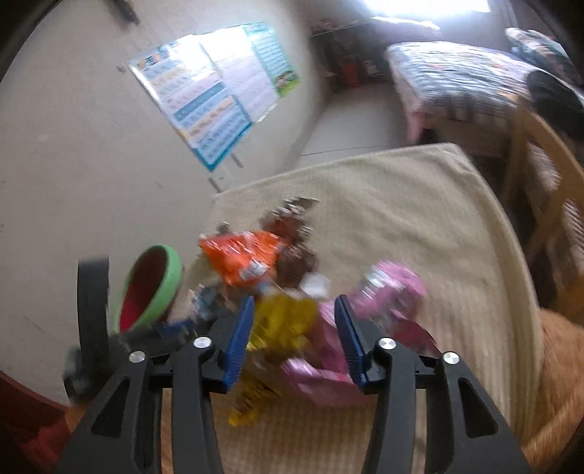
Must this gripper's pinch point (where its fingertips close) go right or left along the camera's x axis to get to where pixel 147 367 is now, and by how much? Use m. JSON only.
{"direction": "left", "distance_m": 0.052}

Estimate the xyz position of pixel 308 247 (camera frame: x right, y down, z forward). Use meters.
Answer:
(0.023, 0.002, 0.319)

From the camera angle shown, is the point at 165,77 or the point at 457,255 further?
the point at 165,77

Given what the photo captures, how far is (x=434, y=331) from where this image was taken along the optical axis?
0.184m

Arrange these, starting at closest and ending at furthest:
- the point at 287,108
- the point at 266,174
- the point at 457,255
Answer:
the point at 457,255, the point at 266,174, the point at 287,108

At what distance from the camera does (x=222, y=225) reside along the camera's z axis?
1.220 ft

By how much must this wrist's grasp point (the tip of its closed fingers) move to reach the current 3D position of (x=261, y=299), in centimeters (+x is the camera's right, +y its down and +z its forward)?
(-3.0, 1.3, 7.6)

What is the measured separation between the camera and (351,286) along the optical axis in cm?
25.7

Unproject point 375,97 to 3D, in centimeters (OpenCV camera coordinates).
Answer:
(74.1, -132.5, 158.3)

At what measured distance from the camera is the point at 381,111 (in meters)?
1.388

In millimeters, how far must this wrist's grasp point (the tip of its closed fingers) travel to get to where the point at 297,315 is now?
69

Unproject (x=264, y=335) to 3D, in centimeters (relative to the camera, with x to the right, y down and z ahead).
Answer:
(-2.5, 8.1, 19.0)

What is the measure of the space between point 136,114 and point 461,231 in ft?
2.863

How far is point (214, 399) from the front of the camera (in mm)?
231

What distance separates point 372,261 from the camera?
10.43 inches

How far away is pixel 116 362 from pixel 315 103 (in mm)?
2017

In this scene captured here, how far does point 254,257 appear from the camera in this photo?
250 millimetres

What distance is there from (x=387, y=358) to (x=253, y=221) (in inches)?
14.41

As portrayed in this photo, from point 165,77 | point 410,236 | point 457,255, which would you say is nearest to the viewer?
point 457,255

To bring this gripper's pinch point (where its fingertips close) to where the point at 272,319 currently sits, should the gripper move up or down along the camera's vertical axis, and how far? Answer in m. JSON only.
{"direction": "down", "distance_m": 0.030}

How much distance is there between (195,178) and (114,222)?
1.152 ft

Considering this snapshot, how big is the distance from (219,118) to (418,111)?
0.779 metres

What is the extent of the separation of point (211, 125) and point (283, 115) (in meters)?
0.614

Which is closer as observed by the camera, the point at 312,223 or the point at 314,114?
the point at 312,223

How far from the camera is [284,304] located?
196 millimetres

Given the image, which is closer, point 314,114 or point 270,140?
point 270,140

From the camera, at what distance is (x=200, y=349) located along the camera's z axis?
71mm
